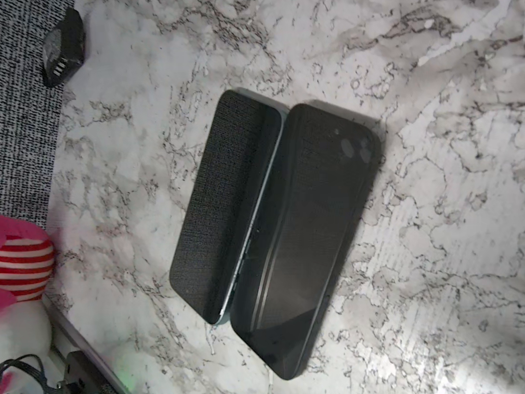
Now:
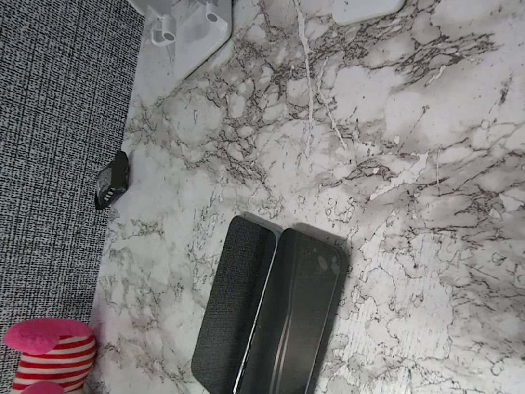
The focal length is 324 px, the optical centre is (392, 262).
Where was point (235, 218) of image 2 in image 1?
[225, 95]
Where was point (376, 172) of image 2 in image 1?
[430, 26]
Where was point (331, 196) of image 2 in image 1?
[360, 62]
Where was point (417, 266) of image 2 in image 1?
[481, 156]
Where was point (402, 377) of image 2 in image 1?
[447, 298]
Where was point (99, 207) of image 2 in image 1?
[49, 85]
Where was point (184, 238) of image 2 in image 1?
[158, 124]
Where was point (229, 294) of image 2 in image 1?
[217, 191]
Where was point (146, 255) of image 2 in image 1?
[110, 145]
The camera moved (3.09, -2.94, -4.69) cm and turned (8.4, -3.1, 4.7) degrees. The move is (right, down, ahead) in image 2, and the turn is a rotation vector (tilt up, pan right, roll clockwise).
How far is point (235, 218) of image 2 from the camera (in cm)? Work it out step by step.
In image 1: (225, 95)
Lens distortion: small, but non-square pixels can throw off triangulation
Depth by eye ~ 29.3 cm
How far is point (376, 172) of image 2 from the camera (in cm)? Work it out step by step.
In image 1: (430, 26)
Lens distortion: small, but non-square pixels can throw off triangulation
Depth by eye ~ 22.3 cm
